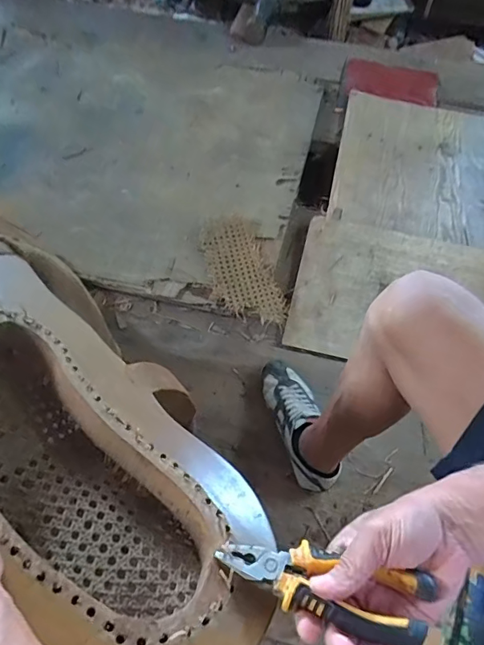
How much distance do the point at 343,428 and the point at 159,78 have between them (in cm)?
131.2

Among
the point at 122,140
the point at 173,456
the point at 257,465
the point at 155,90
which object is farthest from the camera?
the point at 155,90

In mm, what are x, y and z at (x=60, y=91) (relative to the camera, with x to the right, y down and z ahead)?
(-615, -783, 1533)

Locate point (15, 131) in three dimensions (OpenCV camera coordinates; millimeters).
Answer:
(-681, -575, 1363)

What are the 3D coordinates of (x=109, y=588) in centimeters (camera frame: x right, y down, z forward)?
(-11.5, 23.0, 38.8)

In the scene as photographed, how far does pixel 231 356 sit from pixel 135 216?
0.49 m

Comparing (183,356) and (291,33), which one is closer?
(183,356)

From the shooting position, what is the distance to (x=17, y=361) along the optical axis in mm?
511

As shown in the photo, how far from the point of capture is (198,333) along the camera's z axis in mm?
1051

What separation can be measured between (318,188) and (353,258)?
34.6 cm

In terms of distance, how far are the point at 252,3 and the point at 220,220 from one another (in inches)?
46.61

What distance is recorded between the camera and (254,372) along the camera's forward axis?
1.00 metres

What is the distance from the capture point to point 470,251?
1128 mm

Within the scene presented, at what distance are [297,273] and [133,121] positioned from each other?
0.76m

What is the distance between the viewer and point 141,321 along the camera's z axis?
1050mm

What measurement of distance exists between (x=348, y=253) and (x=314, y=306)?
0.17m

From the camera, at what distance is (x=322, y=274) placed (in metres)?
1.13

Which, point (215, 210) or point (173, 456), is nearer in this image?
point (173, 456)

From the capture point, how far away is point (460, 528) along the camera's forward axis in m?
0.35

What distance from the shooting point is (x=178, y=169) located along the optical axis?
1.36 m

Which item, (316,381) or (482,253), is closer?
(316,381)

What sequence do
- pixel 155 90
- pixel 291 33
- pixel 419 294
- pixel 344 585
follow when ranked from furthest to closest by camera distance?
pixel 291 33 → pixel 155 90 → pixel 419 294 → pixel 344 585

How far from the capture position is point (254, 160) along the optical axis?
129.9cm
